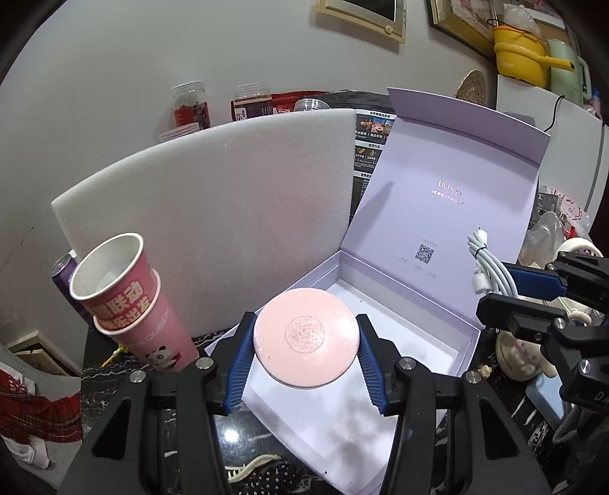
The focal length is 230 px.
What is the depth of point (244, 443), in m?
0.185
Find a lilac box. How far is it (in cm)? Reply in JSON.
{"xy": [457, 167], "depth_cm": 23.0}
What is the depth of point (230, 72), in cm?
30.3
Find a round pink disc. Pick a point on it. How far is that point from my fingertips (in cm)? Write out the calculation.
Where the fingertips would meet: at (303, 318), depth ≈ 13.1 cm
Round pink disc: at (305, 330), depth ≈ 10.2 cm
Forward = object depth - fingertip depth = 10.2 - 13.1 = -2.9 cm
Right of the fingertips ≈ 0.1 cm
Down from the fingertips ≈ -0.2 cm
Straight-line distance = √(forward² + right² + down²) = √((-2.9)² + 0.1² + (-0.2)²) = 2.9 cm
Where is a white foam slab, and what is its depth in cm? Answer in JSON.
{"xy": [238, 208], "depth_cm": 22.3}
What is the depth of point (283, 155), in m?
0.210
